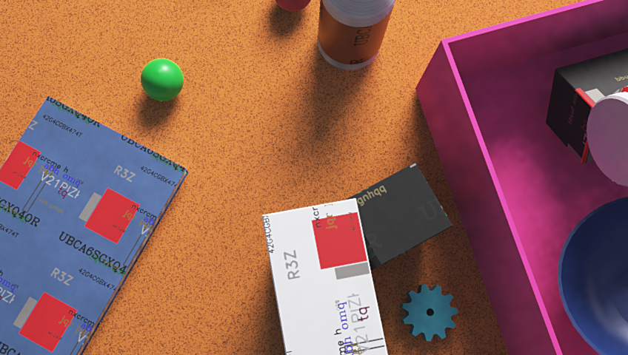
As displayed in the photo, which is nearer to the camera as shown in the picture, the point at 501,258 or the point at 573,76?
the point at 501,258

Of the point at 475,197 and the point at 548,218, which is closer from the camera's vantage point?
the point at 475,197

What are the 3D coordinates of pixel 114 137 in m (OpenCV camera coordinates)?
(-0.200, -0.041, 0.607)

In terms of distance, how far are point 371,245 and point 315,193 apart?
0.145 metres

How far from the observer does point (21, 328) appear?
22.29 inches

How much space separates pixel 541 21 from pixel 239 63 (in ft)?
0.989

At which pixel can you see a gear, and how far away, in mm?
(435, 315), 576 mm

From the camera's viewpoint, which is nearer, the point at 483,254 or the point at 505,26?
the point at 505,26

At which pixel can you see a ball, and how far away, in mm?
(162, 79), 594 mm

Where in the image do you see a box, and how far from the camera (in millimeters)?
(398, 215), 488 millimeters

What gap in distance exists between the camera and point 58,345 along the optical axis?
564 millimetres

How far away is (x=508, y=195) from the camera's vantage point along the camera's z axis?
61.7 cm

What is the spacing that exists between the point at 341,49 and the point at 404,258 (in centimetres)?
21.7

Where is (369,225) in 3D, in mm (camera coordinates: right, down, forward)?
(44, 39, 486)

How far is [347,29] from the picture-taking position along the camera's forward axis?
21.74 inches

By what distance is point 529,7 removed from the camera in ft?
2.182

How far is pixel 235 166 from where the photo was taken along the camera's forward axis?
2.032 feet

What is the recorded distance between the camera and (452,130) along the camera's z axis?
0.564 meters

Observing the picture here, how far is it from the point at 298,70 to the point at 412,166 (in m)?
0.204

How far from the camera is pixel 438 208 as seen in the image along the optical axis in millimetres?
490
